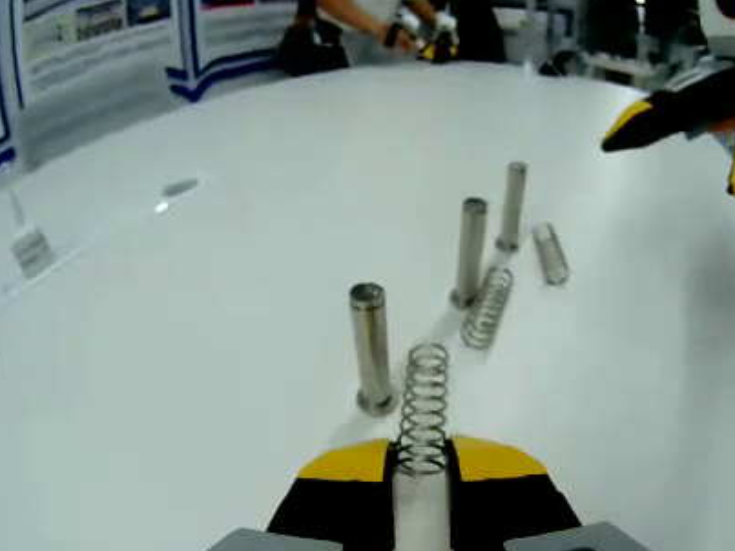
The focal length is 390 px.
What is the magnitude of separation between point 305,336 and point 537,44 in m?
2.419

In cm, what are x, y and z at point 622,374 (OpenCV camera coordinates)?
(11.9, 4.9, 15.0)

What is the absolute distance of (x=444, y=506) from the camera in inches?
4.58

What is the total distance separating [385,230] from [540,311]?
0.405ft

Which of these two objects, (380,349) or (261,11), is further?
(261,11)

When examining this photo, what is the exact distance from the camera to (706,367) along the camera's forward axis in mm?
141

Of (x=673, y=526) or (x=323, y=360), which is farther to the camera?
(x=323, y=360)

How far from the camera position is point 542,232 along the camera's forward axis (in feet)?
0.783

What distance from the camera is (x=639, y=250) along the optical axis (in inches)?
9.13

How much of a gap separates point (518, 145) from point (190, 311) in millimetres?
409

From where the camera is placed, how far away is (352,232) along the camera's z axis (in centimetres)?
27.2

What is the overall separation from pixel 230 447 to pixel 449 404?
9.2 cm

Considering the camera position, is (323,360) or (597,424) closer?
(597,424)

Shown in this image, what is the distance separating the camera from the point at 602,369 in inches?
6.11

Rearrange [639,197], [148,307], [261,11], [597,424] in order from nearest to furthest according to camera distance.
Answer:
[597,424] < [148,307] < [639,197] < [261,11]

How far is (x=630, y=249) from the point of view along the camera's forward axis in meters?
0.234

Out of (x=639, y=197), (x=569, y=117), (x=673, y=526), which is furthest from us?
(x=569, y=117)

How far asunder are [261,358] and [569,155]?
411mm

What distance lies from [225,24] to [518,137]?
216.3 centimetres

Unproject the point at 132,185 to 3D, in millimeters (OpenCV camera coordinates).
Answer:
(-288, -104, 398)

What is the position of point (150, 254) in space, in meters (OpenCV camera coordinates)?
(-0.167, -0.014, 0.263)

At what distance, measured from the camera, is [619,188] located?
1.053 feet

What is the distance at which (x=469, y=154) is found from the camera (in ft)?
1.316
